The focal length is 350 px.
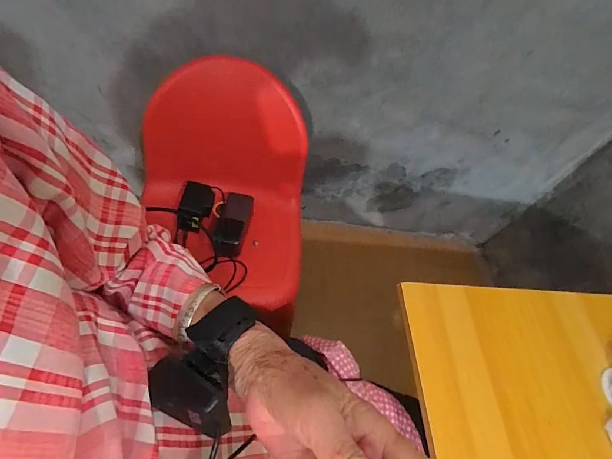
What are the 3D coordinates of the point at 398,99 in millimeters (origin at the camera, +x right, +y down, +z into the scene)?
(208, -291, 788)

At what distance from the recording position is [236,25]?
669 mm

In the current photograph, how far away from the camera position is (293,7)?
61.5 centimetres

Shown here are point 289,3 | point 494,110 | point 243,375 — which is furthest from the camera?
point 494,110

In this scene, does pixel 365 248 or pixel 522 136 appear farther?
pixel 365 248

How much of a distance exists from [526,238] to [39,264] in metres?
1.234

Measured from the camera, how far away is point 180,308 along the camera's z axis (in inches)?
11.09

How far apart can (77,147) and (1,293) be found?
0.140 metres

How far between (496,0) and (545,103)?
0.284 meters

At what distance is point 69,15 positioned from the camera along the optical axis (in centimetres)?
62.3

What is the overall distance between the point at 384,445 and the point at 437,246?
3.620 ft

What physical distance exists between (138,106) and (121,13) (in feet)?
0.621

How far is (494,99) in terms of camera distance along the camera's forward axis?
2.583 feet

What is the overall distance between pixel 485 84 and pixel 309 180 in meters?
0.488

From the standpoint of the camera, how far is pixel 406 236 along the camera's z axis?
1.204 m

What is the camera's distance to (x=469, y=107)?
80.6 cm

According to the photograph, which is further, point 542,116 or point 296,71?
point 542,116

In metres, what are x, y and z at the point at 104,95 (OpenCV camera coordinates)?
(-0.427, -0.284, 0.745)

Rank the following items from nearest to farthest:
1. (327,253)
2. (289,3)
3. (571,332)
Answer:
1. (571,332)
2. (289,3)
3. (327,253)

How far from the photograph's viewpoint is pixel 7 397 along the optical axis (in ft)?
0.460

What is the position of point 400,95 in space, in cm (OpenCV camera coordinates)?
(21.0, -29.7, 78.0)

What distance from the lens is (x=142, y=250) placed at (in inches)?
11.68

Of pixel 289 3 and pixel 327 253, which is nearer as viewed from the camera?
pixel 289 3
